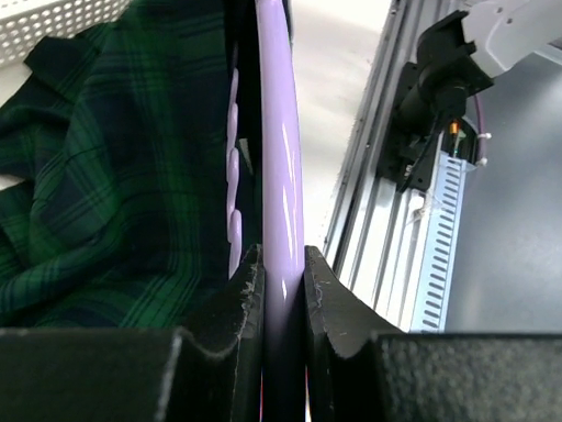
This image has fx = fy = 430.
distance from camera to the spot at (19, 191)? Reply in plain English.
The spot at (19, 191) lies at roughly 0.413 m from the camera.
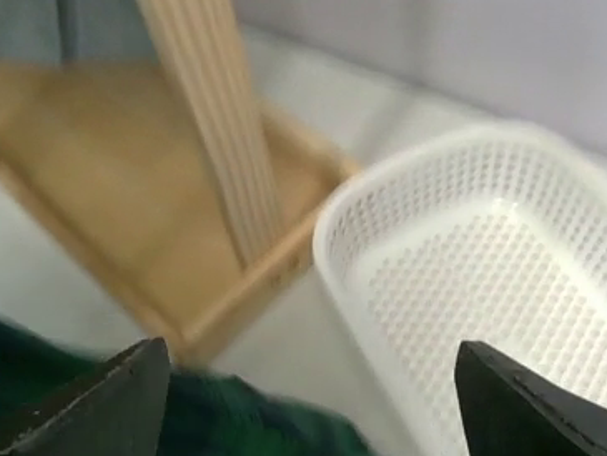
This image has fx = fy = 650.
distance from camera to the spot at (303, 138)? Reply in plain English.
The spot at (303, 138) lies at roughly 0.648 m from the camera.
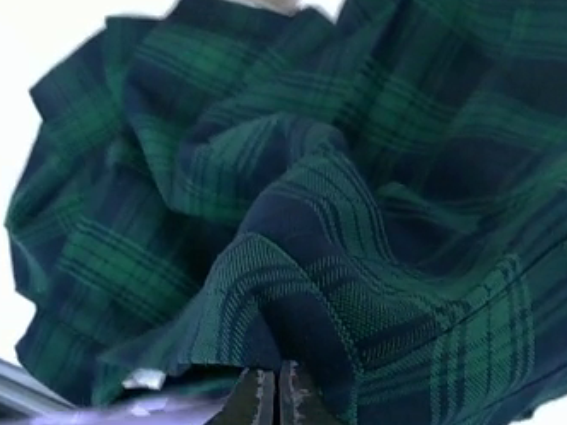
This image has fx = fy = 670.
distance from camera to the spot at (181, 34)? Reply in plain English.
The spot at (181, 34) lies at roughly 0.456 m from the camera.
